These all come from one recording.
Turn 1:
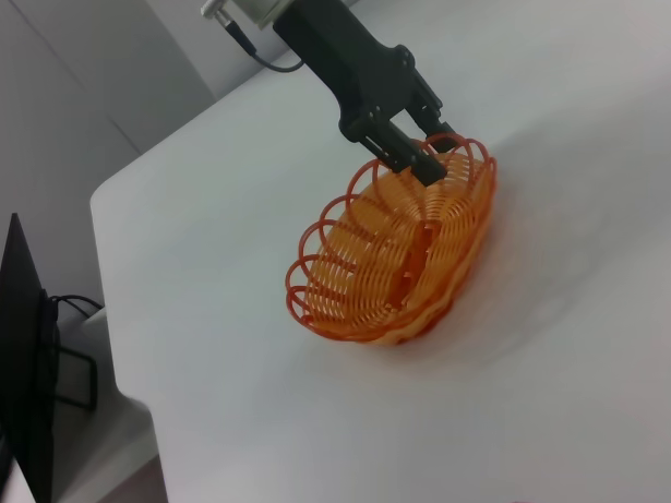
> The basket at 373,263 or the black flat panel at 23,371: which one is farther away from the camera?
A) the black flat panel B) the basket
A)
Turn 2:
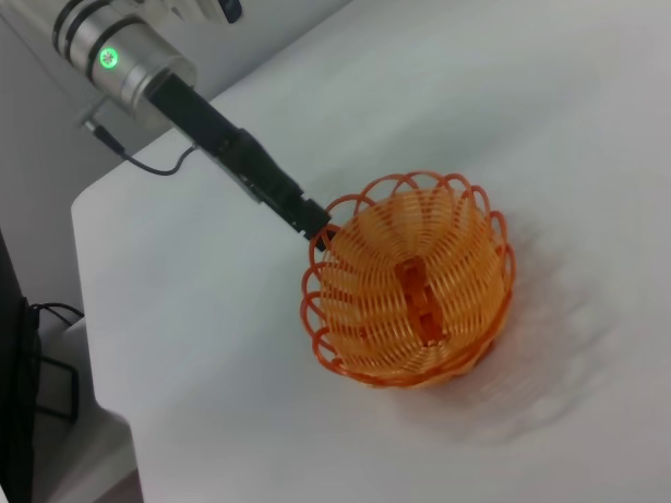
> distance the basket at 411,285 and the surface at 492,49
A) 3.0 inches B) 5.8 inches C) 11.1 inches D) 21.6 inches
C)
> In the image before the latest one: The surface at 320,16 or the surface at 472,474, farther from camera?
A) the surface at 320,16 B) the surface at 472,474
A)
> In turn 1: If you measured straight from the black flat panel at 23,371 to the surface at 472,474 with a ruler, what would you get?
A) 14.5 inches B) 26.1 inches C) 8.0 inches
B)
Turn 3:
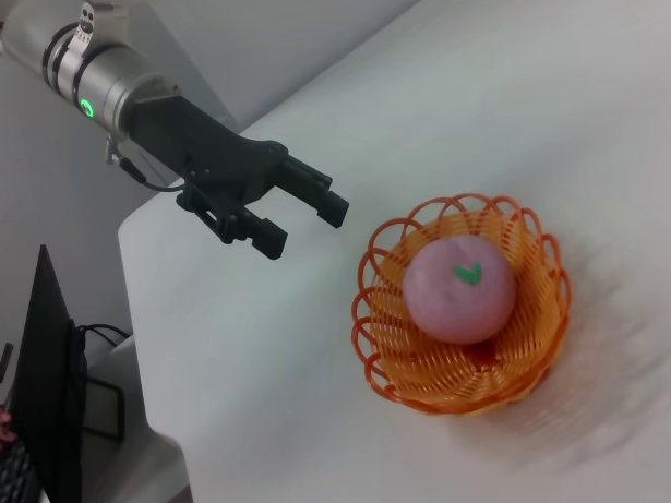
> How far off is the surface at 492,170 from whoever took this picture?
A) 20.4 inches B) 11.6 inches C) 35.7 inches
A)
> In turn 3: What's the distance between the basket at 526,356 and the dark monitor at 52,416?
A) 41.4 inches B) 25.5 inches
B)
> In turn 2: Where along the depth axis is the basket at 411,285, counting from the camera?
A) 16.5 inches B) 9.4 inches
A)
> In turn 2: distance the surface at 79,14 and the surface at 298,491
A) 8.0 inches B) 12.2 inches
B)
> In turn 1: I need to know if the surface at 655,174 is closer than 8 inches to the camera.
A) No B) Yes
A)
